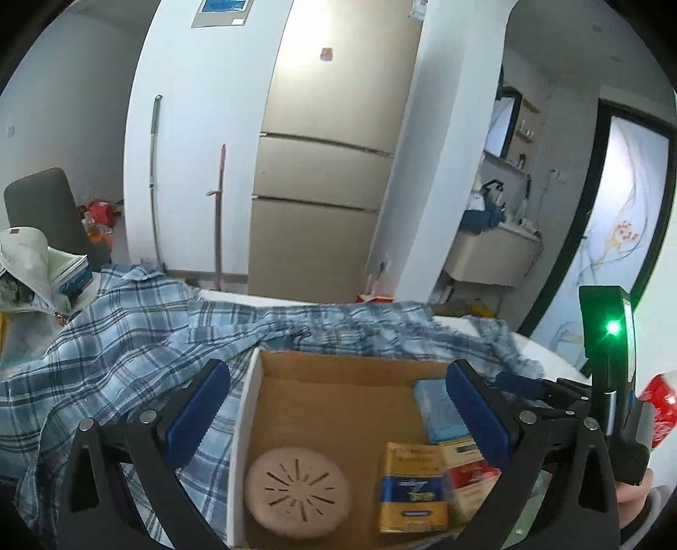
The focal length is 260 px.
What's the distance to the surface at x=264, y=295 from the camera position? Roughly 1.152 metres from the viewpoint.
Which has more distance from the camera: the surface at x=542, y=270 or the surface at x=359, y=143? The surface at x=542, y=270 is more distant.
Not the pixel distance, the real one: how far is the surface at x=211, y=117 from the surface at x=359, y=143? Just about 0.873 metres.
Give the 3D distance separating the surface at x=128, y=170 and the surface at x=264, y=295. Around 1.186 metres, point to point.
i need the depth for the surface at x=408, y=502 Depth: 0.144 metres.
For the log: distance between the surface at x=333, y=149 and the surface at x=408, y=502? Around 0.993 metres.
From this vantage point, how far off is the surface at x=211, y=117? It's 1.064 metres away.
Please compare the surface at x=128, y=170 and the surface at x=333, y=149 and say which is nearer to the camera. The surface at x=333, y=149, by the look of it.
